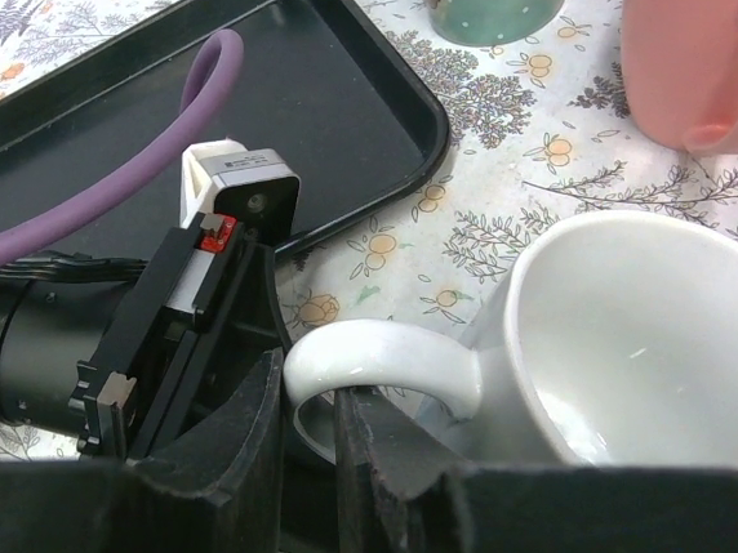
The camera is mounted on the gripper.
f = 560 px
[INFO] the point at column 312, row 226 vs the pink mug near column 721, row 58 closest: The pink mug near column 721, row 58
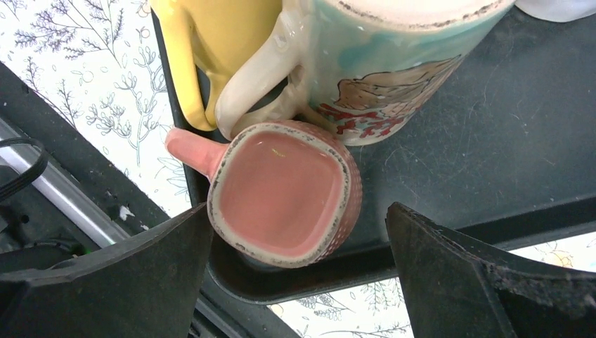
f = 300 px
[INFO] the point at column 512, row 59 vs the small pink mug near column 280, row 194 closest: The small pink mug near column 280, row 194
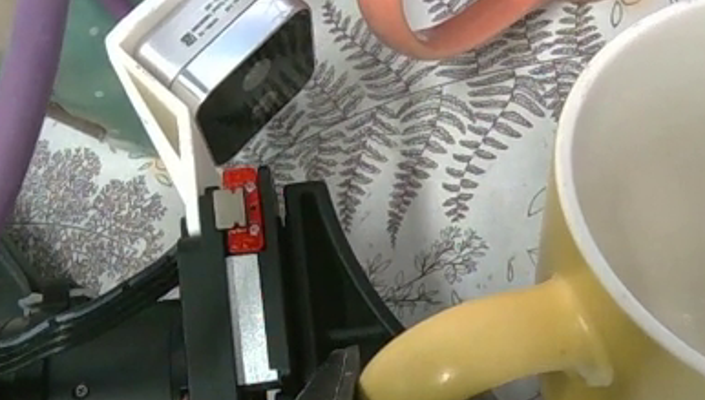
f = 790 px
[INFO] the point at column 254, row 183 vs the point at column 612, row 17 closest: The point at column 254, row 183
